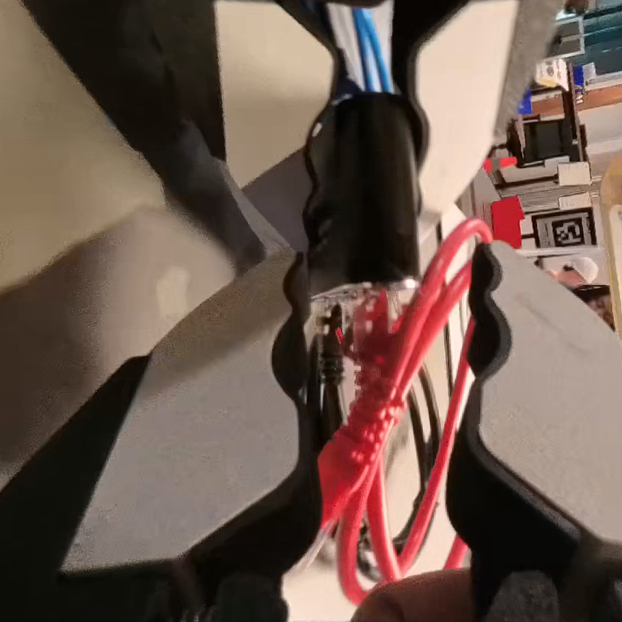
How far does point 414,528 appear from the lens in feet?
0.753

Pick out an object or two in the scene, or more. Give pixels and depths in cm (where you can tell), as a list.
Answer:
- switch (368, 195): 13.9 cm
- red cord (379, 415)

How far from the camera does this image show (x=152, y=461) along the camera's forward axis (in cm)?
7.9

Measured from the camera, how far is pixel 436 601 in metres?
0.110

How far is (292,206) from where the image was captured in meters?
0.162

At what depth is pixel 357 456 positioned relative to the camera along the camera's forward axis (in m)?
0.135

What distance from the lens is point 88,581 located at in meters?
0.067

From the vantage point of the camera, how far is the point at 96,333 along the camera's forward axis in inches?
5.51
